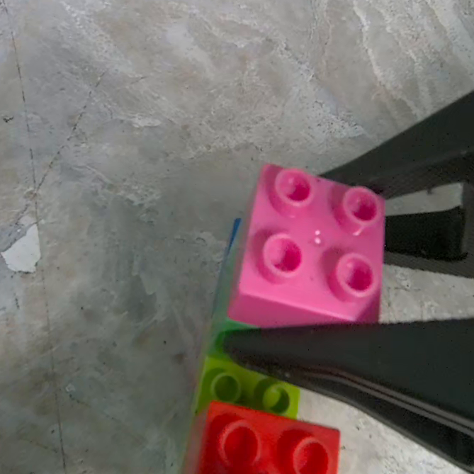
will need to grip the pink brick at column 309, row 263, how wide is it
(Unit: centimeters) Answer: Approx. 3.2 centimeters
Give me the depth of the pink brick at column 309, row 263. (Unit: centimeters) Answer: Approx. 10.8 centimeters
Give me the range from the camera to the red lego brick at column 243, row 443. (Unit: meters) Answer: Approx. 0.112 meters
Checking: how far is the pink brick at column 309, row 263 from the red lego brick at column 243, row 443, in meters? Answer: Approx. 0.043 meters
